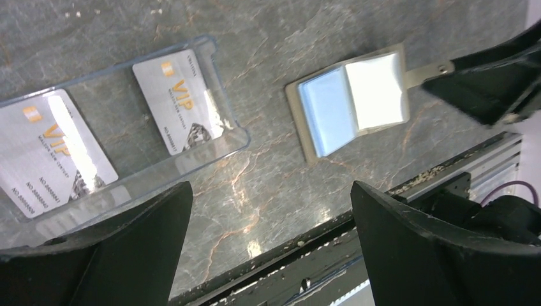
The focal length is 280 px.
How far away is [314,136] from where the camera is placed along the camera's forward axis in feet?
1.097

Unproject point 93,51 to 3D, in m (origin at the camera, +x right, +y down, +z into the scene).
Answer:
(-0.148, -0.083, 0.223)

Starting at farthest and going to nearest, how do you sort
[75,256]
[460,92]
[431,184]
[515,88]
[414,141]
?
[431,184], [414,141], [460,92], [515,88], [75,256]

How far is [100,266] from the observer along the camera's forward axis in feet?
0.231

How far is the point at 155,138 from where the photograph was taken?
0.854ft

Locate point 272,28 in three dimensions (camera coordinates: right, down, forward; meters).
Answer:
(-0.003, -0.132, 0.288)

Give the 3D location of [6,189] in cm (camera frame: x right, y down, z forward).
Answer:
(-21.1, 2.8, 21.5)

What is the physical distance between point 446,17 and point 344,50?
0.662 feet

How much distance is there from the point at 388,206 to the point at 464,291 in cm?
4.6

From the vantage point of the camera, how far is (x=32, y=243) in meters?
0.234

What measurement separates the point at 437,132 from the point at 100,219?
497 millimetres

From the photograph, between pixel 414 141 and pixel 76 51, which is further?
pixel 414 141

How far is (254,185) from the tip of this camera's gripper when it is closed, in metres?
0.176

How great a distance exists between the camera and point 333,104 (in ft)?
1.093

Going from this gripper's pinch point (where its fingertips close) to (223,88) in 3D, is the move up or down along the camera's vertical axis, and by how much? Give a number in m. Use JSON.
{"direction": "up", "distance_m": 0.085}

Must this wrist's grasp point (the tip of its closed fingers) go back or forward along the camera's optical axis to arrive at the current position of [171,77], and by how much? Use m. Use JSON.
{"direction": "forward", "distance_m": 0.095}

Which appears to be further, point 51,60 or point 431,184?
point 431,184

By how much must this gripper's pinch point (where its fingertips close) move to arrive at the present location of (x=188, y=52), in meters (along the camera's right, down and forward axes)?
(-0.076, -0.110, 0.099)

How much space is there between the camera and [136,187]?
0.861ft

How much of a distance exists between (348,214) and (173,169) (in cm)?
26.1

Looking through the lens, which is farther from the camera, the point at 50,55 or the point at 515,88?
the point at 515,88

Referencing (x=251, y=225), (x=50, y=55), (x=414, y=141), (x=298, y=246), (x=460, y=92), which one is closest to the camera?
(x=50, y=55)

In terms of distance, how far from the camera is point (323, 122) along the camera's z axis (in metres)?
0.332

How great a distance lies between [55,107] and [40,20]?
0.210ft

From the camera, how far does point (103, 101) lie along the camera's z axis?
234mm

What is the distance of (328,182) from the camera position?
1.237 feet

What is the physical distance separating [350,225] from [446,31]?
330 millimetres
